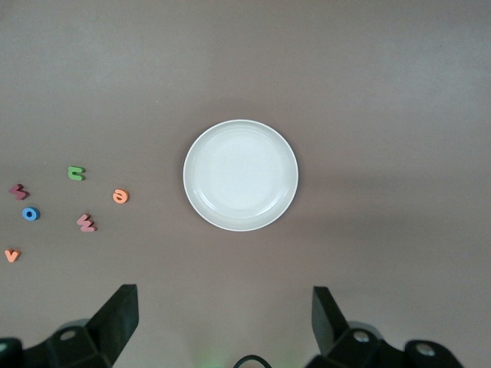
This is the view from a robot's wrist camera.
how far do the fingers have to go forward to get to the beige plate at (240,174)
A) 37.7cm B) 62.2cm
A
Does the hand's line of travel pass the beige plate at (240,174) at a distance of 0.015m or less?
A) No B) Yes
A
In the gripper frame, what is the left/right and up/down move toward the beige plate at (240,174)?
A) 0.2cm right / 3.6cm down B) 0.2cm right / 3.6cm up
B
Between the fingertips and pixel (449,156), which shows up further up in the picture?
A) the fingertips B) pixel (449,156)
B
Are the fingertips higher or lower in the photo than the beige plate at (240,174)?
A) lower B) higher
A
